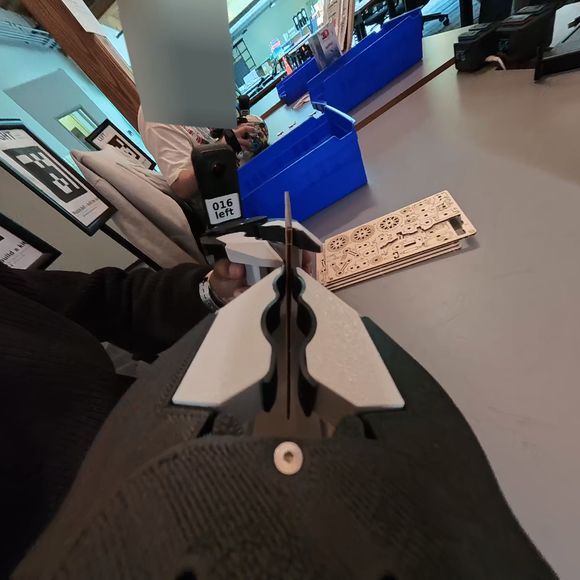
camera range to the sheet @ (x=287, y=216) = 15.0 centimeters
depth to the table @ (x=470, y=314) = 21.2 centimeters
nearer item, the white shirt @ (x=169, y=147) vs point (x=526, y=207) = point (x=526, y=207)
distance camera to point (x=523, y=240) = 22.7 centimeters
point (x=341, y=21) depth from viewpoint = 83.4 centimeters
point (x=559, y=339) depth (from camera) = 17.1 centimeters
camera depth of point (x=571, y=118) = 28.5 centimeters
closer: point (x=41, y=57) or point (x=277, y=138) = point (x=277, y=138)
